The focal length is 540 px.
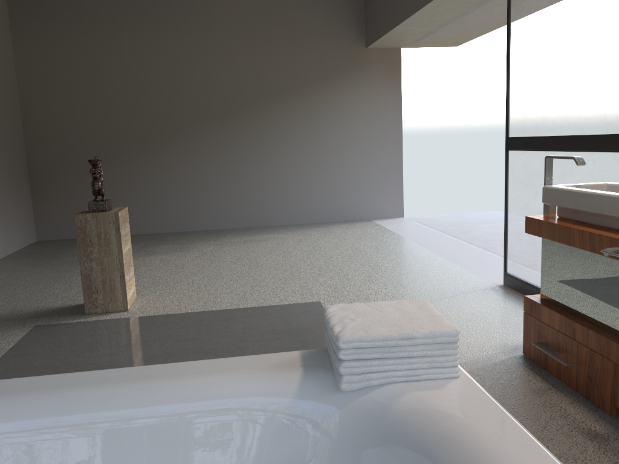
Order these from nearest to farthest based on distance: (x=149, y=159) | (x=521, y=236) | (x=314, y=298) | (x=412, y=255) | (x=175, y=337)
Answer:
(x=175, y=337), (x=314, y=298), (x=412, y=255), (x=149, y=159), (x=521, y=236)

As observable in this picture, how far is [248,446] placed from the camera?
1.36 m

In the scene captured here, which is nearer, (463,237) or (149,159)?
(463,237)

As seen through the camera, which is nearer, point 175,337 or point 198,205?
point 175,337

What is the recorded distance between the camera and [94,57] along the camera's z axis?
6709 millimetres

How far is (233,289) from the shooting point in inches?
164

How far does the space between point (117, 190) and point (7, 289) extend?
2.70 meters

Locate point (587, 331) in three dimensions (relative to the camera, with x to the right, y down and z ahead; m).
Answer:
(1.14, 0.43, 2.20)

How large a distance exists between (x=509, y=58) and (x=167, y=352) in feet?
9.69

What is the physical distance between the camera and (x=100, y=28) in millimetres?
6669

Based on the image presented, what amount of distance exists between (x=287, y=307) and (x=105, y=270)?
1271 mm

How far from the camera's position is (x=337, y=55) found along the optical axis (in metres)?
7.14

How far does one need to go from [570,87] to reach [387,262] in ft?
8.25

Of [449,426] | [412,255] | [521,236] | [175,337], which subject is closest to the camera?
[449,426]

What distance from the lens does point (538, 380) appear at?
2.42 meters

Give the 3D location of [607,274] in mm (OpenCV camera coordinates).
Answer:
(1184, 191, 2131)

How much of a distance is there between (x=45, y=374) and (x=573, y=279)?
8.47 ft

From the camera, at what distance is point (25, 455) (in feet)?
4.25

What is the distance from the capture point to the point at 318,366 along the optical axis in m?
1.46

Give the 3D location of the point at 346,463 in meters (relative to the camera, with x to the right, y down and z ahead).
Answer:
(0.09, 0.58, 1.30)

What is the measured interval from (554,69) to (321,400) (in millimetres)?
5182

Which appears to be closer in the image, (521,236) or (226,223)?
(226,223)

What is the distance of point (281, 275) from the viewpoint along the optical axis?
454 centimetres
